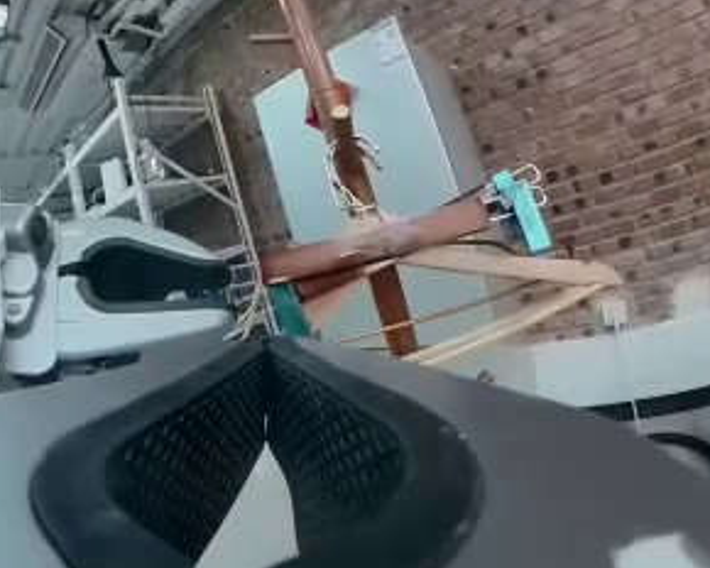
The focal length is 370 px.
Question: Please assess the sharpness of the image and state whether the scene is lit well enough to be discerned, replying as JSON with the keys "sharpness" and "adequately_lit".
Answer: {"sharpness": "somewhat soft", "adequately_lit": true}

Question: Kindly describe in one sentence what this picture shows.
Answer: The picture shows a tilted indoor view past dark gripper jaws towards a brown wooden stand with a hanger, a pale cabinet, a shelving rack and a brick wall.

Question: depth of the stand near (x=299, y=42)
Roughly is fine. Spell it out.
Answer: Thirty-four centimetres

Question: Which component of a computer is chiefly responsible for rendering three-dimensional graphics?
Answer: The graphics processing unit

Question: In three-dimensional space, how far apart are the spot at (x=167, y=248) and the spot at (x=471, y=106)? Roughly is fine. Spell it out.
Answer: One hundred thirty-seven centimetres

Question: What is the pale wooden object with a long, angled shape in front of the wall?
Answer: It is a wooden clothes hanger.

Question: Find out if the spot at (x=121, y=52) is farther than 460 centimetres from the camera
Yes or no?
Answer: No

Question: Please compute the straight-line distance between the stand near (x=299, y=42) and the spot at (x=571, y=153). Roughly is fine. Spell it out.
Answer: One hundred twenty centimetres

